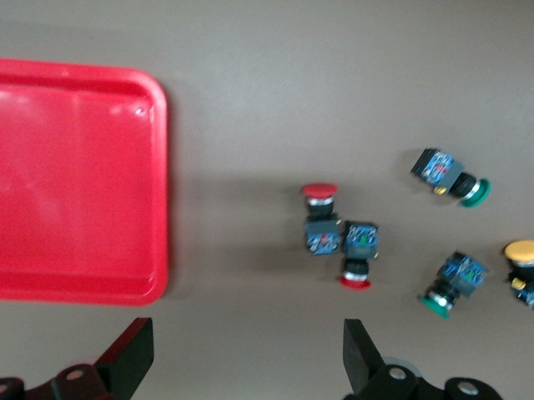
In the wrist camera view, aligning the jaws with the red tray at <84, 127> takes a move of 19.8cm to the left and 13.1cm up.
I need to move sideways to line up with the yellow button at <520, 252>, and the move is 31.3cm to the right.
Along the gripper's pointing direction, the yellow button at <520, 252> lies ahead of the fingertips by 22.3cm.
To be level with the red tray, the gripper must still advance 20.8cm.
